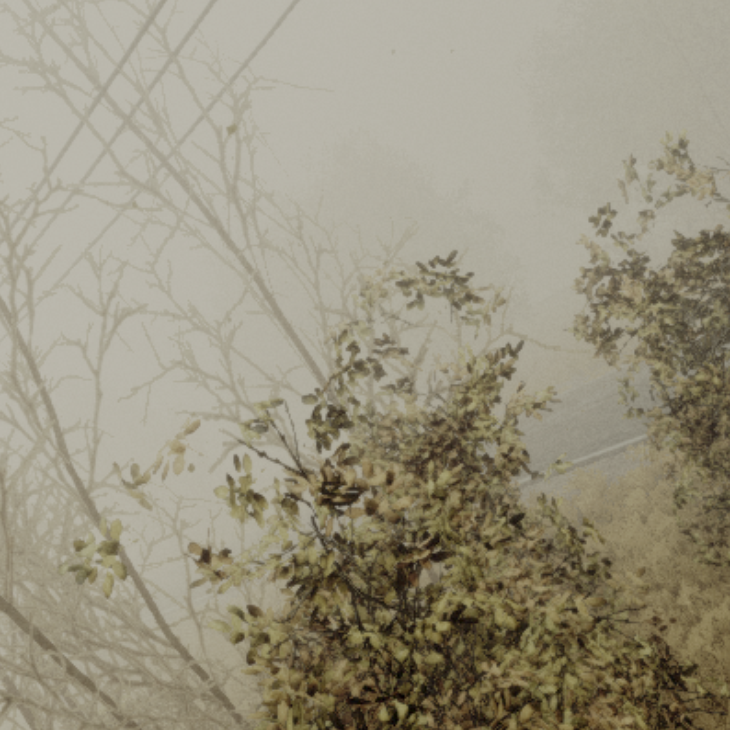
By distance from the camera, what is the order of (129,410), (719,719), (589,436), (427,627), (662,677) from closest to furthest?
1. (427,627)
2. (662,677)
3. (719,719)
4. (589,436)
5. (129,410)

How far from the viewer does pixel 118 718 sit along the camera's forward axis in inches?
198

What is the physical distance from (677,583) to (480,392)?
5.92 metres

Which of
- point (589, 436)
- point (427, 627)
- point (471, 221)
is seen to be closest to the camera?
point (427, 627)

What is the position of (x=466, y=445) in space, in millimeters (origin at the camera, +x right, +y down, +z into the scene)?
(941, 778, 5466)

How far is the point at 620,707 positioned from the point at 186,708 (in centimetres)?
425

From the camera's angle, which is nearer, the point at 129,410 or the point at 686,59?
the point at 686,59

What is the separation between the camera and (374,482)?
332 cm

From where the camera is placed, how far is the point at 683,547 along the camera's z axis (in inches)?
366

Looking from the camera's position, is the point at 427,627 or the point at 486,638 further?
the point at 486,638

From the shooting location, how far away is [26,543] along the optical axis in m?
6.48

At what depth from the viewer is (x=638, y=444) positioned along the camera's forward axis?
1357cm

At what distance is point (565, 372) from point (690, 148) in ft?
48.7

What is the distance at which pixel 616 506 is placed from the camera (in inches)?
430

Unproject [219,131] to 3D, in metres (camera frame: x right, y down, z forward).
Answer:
(-2.23, -3.51, 9.42)

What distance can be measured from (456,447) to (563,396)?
1752cm

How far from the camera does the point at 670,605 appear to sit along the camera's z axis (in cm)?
811

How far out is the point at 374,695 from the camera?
345cm

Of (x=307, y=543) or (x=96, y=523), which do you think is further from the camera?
(x=96, y=523)

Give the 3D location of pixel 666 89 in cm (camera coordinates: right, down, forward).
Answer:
(1254, -1130, 2615)
